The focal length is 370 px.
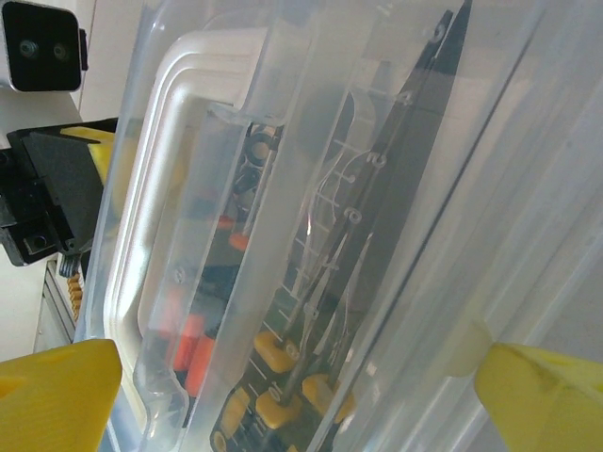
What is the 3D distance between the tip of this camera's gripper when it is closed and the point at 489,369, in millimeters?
48

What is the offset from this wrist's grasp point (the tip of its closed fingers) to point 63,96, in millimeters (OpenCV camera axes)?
(-142, -111, 124)

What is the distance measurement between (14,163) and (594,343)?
0.888 feet

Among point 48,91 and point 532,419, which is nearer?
point 532,419

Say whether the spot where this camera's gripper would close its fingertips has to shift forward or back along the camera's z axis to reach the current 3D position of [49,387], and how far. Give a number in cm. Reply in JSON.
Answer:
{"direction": "back", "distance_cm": 2.4}

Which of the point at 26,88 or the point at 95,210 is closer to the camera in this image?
the point at 95,210

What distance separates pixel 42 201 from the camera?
19.2 centimetres

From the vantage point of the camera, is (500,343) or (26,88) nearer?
(500,343)

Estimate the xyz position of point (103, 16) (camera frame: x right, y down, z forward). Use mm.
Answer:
(-277, -296, 517)

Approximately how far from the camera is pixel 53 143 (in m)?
0.168

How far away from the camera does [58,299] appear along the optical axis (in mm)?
645

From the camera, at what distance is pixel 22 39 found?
0.185 meters

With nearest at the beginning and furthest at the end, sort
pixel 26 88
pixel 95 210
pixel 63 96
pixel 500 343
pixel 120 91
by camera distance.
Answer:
pixel 500 343
pixel 95 210
pixel 26 88
pixel 63 96
pixel 120 91

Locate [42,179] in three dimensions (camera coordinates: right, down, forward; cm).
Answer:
(-12.7, -2.3, 18.2)

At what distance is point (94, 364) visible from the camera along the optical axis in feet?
0.275

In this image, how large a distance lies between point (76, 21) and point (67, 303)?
53.9 cm

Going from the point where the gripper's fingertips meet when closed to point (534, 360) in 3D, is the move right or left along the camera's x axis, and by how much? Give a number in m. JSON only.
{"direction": "right", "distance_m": 0.049}

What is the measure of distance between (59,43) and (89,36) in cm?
44.8

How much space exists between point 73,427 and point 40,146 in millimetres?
145

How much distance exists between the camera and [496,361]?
3.61 inches

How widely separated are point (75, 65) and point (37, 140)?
0.068 metres

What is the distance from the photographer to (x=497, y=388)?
91 mm

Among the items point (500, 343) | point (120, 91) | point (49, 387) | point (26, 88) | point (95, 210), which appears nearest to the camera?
point (49, 387)

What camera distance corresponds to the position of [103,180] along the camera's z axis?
165mm

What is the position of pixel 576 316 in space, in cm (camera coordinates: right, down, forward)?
(10.4, 3.4, 13.8)

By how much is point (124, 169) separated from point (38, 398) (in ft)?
0.396

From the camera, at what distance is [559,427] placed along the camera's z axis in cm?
7.1
